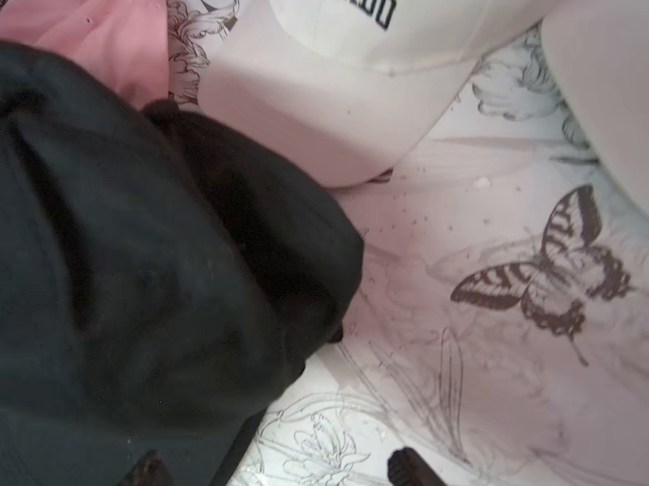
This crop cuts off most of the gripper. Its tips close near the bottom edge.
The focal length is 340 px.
end effector tip to the black cap at column 115, row 275 distance:
74 mm
